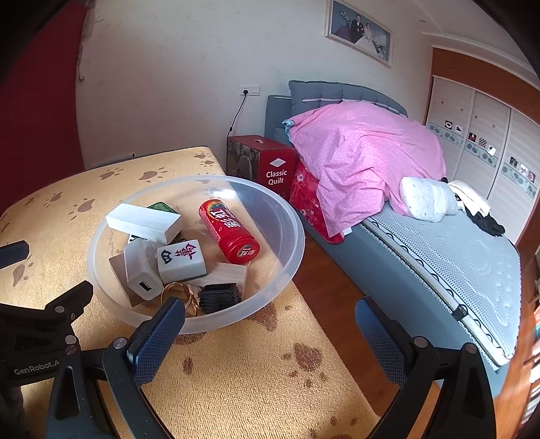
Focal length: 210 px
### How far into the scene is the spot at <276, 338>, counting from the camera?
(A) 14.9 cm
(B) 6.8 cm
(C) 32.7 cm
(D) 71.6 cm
A

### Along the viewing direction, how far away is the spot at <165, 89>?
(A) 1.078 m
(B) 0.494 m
A

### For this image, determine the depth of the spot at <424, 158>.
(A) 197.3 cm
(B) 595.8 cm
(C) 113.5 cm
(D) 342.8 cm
C

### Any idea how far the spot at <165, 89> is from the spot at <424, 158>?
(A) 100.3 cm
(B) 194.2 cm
B

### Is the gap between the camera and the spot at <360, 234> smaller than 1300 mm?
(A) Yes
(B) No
A

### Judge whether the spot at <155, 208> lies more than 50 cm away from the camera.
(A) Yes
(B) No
B

